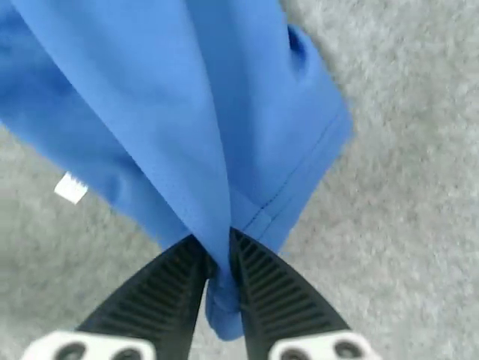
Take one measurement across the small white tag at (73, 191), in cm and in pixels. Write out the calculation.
Actual size ≈ 1.5 cm
Edge pixels: (60, 181), (81, 197)
Size in the image = √((81 − 60)² + (197 − 181)²) = 26 px
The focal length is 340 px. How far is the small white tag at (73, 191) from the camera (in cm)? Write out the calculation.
Distance = focal length × actual size ÷ size in the image = 340 × 1.5 ÷ 26 = 19.6 cm
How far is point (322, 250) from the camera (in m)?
0.257
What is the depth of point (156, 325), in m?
0.084
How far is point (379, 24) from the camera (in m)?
0.205
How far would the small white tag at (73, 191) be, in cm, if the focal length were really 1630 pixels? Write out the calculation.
Distance = focal length × actual size ÷ size in the image = 1630 × 1.5 ÷ 26 = 94.0 cm
